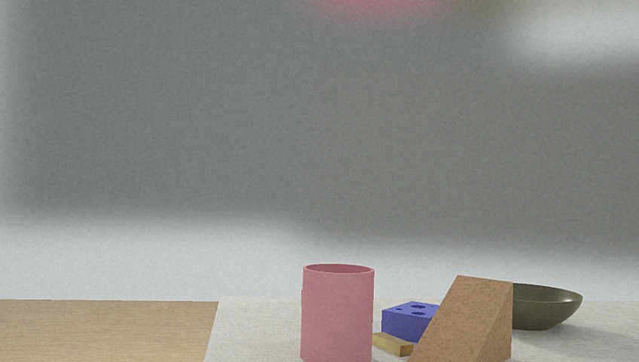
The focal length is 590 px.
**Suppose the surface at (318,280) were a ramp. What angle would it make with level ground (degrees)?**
90 deg

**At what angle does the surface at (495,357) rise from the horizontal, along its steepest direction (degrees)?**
90 deg

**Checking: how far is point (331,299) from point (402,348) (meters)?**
0.117 m

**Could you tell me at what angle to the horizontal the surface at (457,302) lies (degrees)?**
36 deg

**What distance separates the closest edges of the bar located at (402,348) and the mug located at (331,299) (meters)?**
0.028 m

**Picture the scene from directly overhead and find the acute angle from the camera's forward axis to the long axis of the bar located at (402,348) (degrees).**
29 deg

